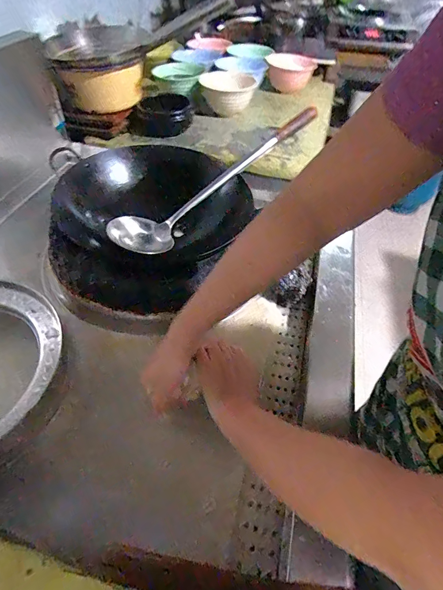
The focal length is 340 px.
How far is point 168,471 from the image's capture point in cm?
43.4

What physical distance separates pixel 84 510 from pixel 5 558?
0.425 feet

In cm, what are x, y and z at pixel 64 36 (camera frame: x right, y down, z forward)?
(-42.8, -70.3, 93.0)

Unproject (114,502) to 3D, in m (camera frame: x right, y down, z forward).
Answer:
(-0.127, 0.246, 0.405)

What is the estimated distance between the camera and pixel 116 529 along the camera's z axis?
1.269ft

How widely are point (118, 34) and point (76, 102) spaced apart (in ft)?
1.316

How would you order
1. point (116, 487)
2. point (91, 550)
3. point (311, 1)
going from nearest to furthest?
point (91, 550) → point (116, 487) → point (311, 1)

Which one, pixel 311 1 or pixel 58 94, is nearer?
pixel 58 94

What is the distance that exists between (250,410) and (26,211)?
63.2 centimetres

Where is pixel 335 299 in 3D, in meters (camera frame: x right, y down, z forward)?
(0.193, 0.007, 0.576)

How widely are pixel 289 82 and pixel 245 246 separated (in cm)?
93.8

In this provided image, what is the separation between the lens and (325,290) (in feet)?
1.918

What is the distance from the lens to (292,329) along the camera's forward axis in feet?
1.911

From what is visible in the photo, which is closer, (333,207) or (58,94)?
(333,207)

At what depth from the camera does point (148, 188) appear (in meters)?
0.670

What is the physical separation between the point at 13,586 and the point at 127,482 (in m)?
0.165

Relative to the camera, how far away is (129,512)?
1.311ft

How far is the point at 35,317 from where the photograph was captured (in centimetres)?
52.1

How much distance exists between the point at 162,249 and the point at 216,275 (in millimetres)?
263

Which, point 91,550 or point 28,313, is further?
point 28,313

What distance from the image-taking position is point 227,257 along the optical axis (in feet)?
1.256

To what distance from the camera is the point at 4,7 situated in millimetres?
713

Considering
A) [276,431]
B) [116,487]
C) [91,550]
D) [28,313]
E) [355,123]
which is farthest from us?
[28,313]
